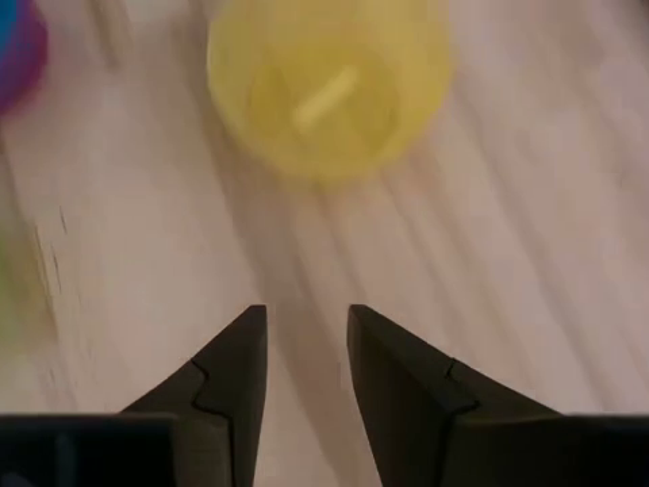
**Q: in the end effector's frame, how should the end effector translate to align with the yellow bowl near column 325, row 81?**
Right 22 mm, then up 56 mm

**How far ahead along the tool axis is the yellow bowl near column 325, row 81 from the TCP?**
Around 187 mm

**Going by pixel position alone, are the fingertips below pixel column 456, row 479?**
No

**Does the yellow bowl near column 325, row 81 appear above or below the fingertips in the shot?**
Above

